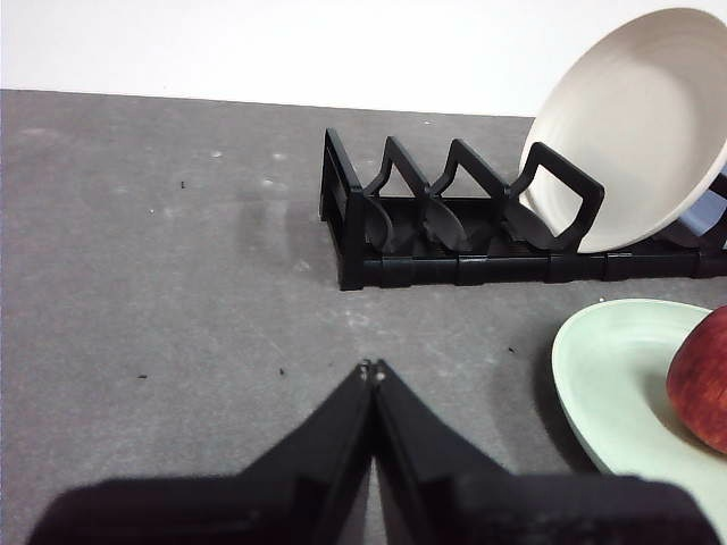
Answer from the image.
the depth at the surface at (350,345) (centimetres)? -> 32.0
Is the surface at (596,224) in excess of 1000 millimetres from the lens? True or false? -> False
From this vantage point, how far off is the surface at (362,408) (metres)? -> 0.105
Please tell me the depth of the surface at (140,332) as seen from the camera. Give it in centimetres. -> 30.8
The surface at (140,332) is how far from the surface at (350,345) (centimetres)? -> 12.5
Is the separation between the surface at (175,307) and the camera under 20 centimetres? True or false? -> False
